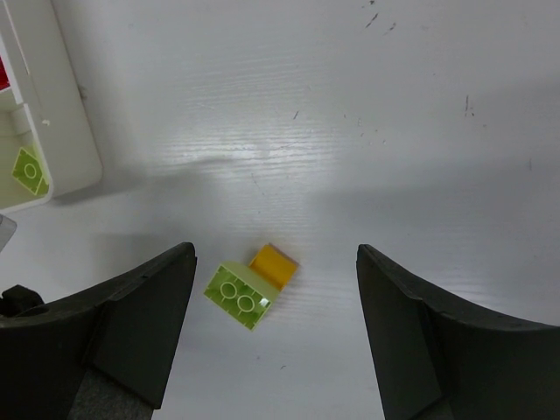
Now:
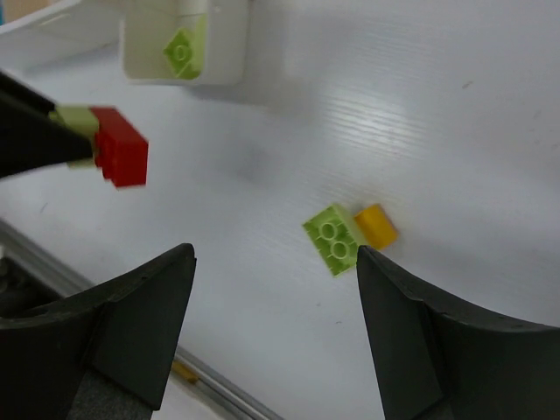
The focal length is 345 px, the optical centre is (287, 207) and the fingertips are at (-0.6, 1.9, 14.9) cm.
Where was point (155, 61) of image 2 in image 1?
[6, 188]
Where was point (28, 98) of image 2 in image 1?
out of view
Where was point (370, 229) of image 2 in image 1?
[268, 272]
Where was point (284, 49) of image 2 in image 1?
[130, 132]
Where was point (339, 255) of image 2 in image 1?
[247, 309]
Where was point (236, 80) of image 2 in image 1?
[98, 177]
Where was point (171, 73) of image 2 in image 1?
[30, 193]
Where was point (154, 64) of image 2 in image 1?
[6, 191]
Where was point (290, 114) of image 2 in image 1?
[159, 189]
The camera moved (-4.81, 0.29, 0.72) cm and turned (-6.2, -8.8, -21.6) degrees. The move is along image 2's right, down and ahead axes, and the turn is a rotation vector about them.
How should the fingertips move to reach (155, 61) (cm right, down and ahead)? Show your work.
Match in image 1: (6, 188)
Lens distortion: small
With the camera's turn undone = (6, 188) rotated by (6.2, 8.8, 21.6) degrees = (108, 69)
Disparity in x = 108 - 155 = -47 px
Pixels from centre = 108 - 287 = -179 px
Depth = (focal length * move right - pixels from centre * move ahead) / disparity = (345 * (-4.81) - (-179) * 0.72) / (-47) = (-1659.45 - (-128.88)) / (-47) = -1530.57 / (-47) = 32.6 cm
Right of the camera: about -12.7 cm
Down from the camera: about -14.0 cm
From the fingertips = (right, down, depth) - fingertips = (-12.7, -14.0, 32.6) - (-0.6, 1.9, 14.9) = (-12.1, -15.9, 17.7) cm
Between the fingers? no
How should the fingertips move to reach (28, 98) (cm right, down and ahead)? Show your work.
Match in image 1: out of view, so can't triangulate
Depth: about 21.5 cm
Right of the camera: about -16.4 cm
Down from the camera: about -6.9 cm
From the fingertips = (right, down, depth) - fingertips = (-16.4, -6.9, 21.5) - (-0.6, 1.9, 14.9) = (-15.8, -8.8, 6.6) cm
Between the fingers? no
